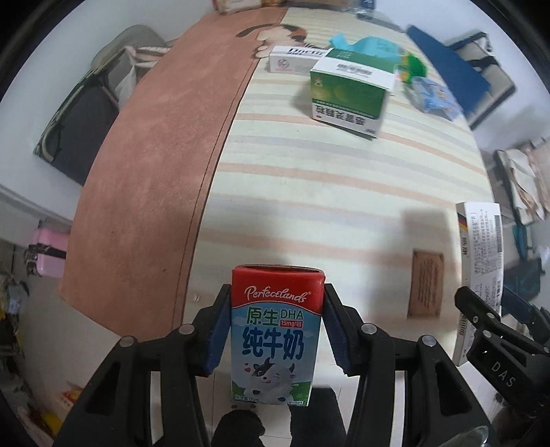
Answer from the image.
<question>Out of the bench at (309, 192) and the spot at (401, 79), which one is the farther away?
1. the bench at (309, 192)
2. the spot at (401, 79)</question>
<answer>2</answer>
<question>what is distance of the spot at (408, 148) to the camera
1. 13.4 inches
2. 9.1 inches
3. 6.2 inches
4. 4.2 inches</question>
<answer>2</answer>
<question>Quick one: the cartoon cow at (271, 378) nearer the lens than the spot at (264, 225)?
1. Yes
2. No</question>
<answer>1</answer>
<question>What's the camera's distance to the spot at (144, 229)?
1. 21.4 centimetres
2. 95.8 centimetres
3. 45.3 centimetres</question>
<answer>1</answer>
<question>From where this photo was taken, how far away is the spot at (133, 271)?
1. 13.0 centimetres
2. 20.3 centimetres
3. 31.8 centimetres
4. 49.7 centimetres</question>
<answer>2</answer>
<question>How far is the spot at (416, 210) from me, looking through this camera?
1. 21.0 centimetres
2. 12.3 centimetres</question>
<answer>1</answer>
